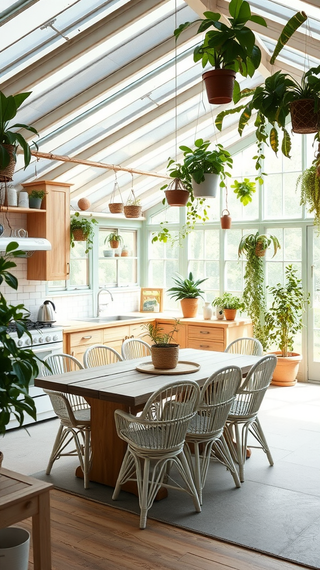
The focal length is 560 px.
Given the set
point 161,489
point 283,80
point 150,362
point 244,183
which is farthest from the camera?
point 244,183

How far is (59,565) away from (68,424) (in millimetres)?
1331

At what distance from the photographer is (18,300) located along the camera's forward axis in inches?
258

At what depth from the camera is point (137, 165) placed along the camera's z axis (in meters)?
7.50

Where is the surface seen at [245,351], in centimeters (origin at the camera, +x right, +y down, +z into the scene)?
(105, 82, 696)

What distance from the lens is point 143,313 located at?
8414mm

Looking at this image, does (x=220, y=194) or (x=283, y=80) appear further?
(x=220, y=194)

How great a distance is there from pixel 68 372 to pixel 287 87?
2639mm

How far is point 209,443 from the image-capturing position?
412cm

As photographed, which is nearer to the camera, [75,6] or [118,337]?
[75,6]

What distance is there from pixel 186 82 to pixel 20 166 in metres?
2.02

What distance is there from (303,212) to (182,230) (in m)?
1.83

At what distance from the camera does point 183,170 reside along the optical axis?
15.8ft

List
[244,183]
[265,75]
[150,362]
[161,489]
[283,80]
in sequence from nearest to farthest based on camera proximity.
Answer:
[283,80], [161,489], [150,362], [265,75], [244,183]

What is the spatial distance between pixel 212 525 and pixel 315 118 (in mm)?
2526

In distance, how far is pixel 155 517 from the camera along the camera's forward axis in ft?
12.0

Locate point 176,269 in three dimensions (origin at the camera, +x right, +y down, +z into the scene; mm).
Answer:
(259, -242, 8625)

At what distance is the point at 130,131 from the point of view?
20.8 feet

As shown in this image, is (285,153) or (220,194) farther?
(220,194)

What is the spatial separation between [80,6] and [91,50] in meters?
0.48

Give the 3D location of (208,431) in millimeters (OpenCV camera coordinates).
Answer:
(337, 1010, 3908)

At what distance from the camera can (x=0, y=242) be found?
548 cm

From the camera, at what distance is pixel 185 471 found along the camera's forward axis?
12.6 feet
